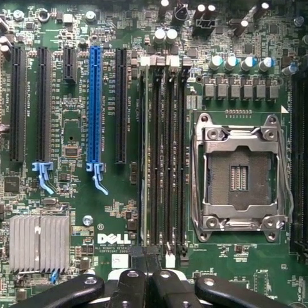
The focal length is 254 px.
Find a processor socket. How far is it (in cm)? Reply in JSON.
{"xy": [239, 176], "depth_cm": 20.3}
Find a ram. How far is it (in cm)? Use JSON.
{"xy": [144, 147], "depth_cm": 19.8}
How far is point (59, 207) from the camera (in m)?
0.203
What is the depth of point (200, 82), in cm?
20.6
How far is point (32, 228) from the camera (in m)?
0.193
